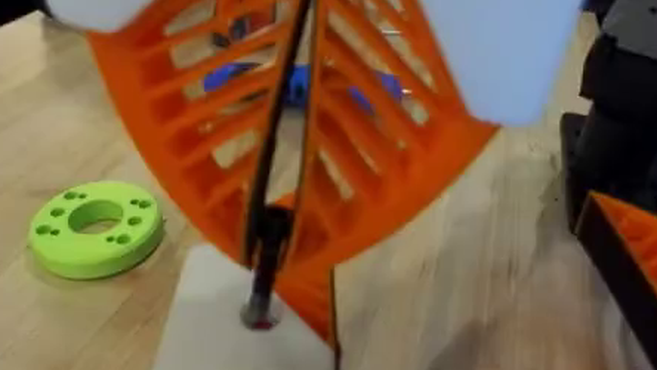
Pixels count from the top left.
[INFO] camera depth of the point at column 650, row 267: 19 cm.
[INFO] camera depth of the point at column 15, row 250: 38 cm.
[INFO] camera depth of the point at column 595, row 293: 38 cm.
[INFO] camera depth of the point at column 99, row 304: 35 cm.
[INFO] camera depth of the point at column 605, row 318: 36 cm.
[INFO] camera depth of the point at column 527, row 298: 37 cm.
